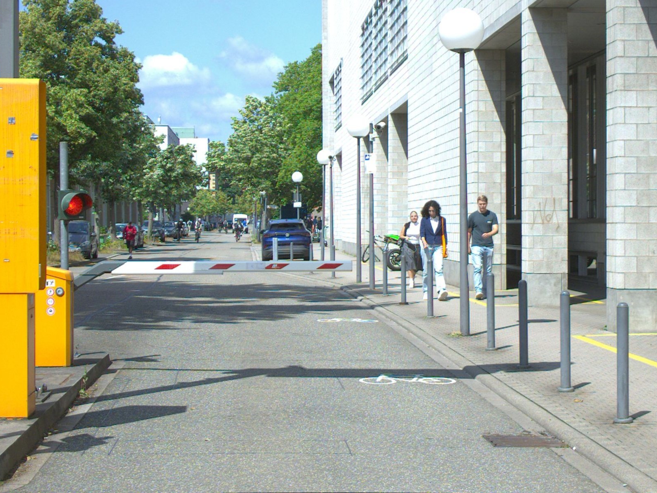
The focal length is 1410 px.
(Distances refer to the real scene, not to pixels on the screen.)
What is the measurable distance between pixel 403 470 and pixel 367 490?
0.71 meters

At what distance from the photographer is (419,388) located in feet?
41.8

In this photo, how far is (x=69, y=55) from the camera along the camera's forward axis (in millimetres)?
50895

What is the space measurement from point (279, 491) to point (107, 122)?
4599 centimetres

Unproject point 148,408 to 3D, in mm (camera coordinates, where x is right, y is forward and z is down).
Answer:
(-1425, 11102, 1268)

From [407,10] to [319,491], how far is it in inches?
1457

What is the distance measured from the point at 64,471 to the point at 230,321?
11.8 metres

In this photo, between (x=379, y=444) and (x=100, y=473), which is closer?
(x=100, y=473)

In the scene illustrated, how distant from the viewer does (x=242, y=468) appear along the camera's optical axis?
8508 millimetres

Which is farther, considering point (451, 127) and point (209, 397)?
point (451, 127)

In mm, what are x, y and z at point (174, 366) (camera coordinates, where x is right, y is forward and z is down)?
(-1559, 14259, 1204)

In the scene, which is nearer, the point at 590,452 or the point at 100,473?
the point at 100,473

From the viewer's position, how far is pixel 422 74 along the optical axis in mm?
38586

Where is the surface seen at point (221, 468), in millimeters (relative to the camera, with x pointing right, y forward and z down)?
(-639, 8451, 1322)

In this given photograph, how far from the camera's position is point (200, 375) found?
13409mm

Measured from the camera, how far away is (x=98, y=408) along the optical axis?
1099 cm

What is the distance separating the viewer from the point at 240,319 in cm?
2038

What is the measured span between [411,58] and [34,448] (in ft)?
113

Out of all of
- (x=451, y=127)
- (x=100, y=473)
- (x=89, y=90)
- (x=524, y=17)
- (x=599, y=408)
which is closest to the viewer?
(x=100, y=473)

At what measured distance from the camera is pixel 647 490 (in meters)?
7.91

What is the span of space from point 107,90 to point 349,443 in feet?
142

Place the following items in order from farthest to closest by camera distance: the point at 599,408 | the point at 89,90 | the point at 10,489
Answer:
1. the point at 89,90
2. the point at 599,408
3. the point at 10,489

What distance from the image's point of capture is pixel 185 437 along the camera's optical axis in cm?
954
